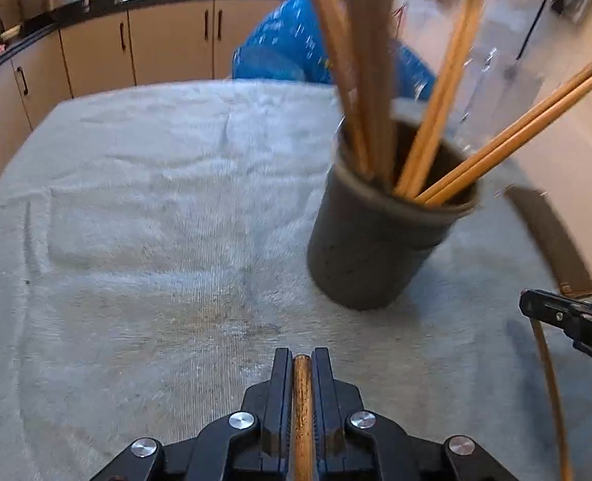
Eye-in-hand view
I want to know how far point column 94, row 144 is from the camera. Answer: 29.2 centimetres
i need the depth for point column 411, row 116 Answer: 41.8 centimetres
Tell me the distance from the camera to point column 425, row 22. Answer: 79.8 centimetres
How far is point column 349, row 362 from where the picture was taken? Answer: 17.9 centimetres
Camera-to-point column 357, row 464 range? Answer: 5.8 centimetres
Guess how far point column 73, row 432 is from the lens. Answer: 12.3 centimetres
What's the distance from my viewpoint to point column 278, row 105? Answer: 37.5 centimetres
